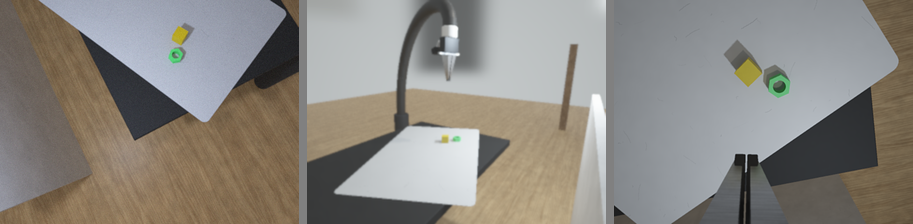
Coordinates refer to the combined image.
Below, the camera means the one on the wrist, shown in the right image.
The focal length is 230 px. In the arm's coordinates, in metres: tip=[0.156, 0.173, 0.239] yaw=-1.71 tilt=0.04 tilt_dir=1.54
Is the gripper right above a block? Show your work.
Block: at (748, 71)
Going straight down, the gripper lands at: (754, 78)
Error right in the image ≈ -0.010 m
Error up in the image ≈ 0.010 m
Image right, in the arm's axes = (cos(yaw), sin(yaw)) = (cos(-1.71), sin(-1.71)) = (-0.139, -0.990)
Image up, in the arm's axes = (-sin(yaw), cos(yaw)) = (0.990, -0.139)
Move = error right × image right + error up × image up = -0.010 × (-0.139, -0.990) + 0.010 × (0.990, -0.139) = (0.011, 0.009) m
Goal = tip + move = (0.156, 0.173) + (0.011, 0.009) = (0.167, 0.182) m
Length of the move = √(0.011² + 0.009²) = 0.014 m
Lined up (within 0.02 m)? 0.014 < 0.02, so yes
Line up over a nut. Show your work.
Nut: at (781, 91)
Going straight down, the gripper lands at: (754, 78)
Error right in the image ≈ 0.043 m
Error up in the image ≈ -0.023 m
Image right, in the arm's axes = (cos(yaw), sin(yaw)) = (cos(-1.71), sin(-1.71)) = (-0.139, -0.990)
Image up, in the arm's axes = (-sin(yaw), cos(yaw)) = (0.990, -0.139)
Move = error right × image right + error up × image up = 0.043 × (-0.139, -0.990) + (-0.023) × (0.990, -0.139) = (-0.029, -0.039) m
Goal = tip + move = (0.156, 0.173) + (-0.029, -0.039) = (0.127, 0.134) m
Length of the move = √((-0.029)² + (-0.039)²) = 0.049 m
Lined up before moving (within 0.02 m)? 0.049 ≥ 0.02, so no
